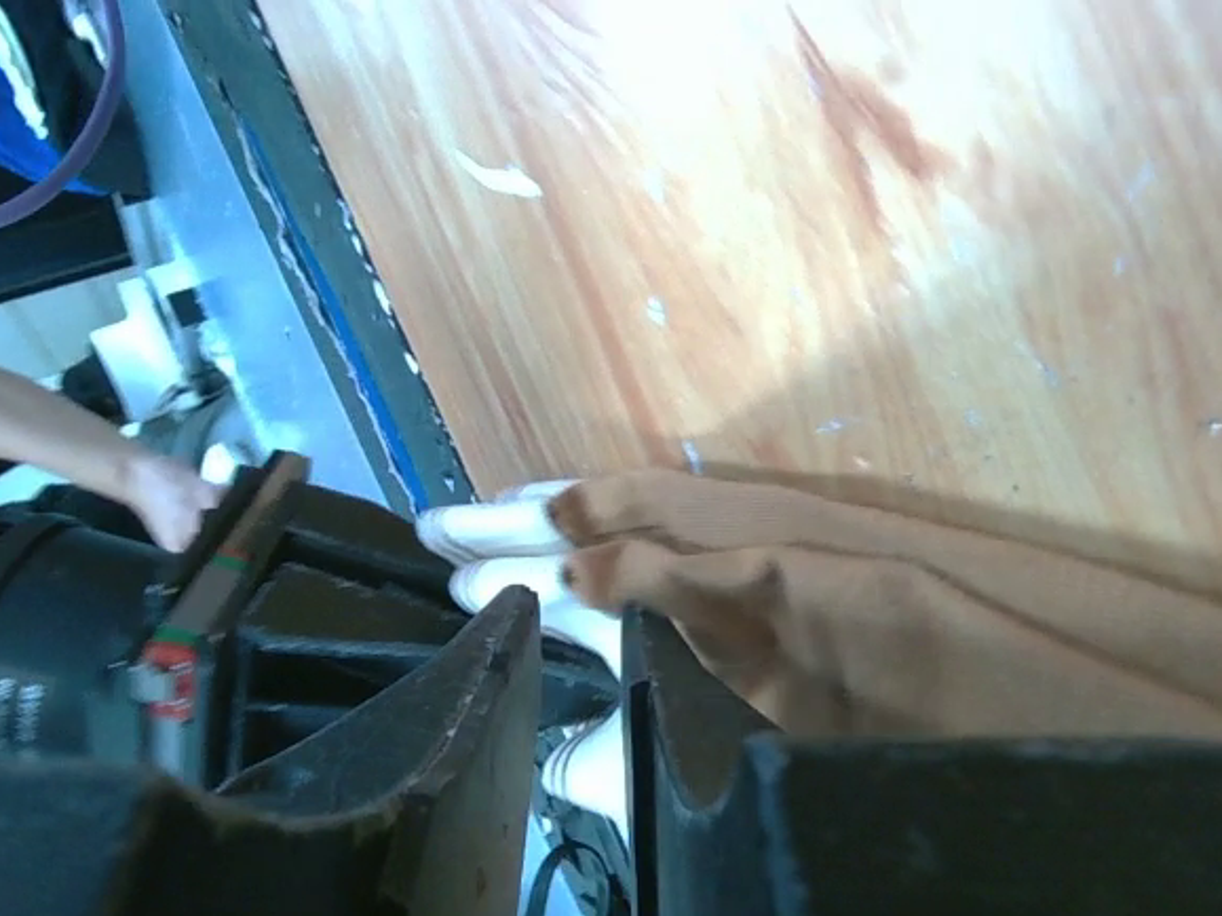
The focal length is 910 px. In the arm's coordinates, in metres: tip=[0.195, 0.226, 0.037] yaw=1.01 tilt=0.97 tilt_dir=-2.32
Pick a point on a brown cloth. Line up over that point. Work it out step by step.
Brown cloth: pixel (881, 621)
Spot straight below the gripper: (643, 577)
Offset right in the image ≈ 0.042 m
Offset up in the image ≈ 0.024 m (as if seen from straight overhead; perspective puts the point's pixel below the landing spot)
Image right, in the arm's axes = (cos(yaw), sin(yaw)) = (cos(1.01), sin(1.01)) = (0.532, 0.847)
Image up, in the arm's axes = (-sin(yaw), cos(yaw)) = (-0.847, 0.532)
Move = offset right * image right + offset up * image up = 0.042 * (0.532, 0.847) + 0.024 * (-0.847, 0.532) = (0.002, 0.048) m
Target = tip + move = (0.195, 0.226) + (0.002, 0.048) = (0.197, 0.274) m
Length of the move = sqrt(0.002^2 + 0.048^2) = 0.048 m
Lined up before moving (within 0.02 m)? 0.048 >= 0.02, so no
